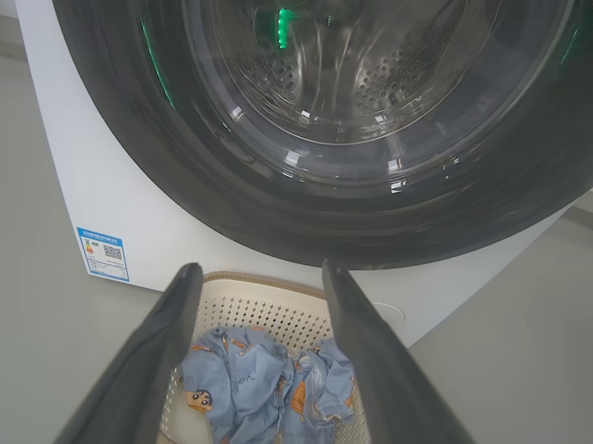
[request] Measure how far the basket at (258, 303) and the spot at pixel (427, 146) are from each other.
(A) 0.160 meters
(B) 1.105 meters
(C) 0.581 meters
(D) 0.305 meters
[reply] D
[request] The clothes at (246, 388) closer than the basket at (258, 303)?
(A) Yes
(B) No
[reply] A
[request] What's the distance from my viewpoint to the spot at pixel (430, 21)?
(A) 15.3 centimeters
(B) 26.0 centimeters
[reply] B
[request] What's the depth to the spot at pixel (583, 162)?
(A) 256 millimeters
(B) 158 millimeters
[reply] A
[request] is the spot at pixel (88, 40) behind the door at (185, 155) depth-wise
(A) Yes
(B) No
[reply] B
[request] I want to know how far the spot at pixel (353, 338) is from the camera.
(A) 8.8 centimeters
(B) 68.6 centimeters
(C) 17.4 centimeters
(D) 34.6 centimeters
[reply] A
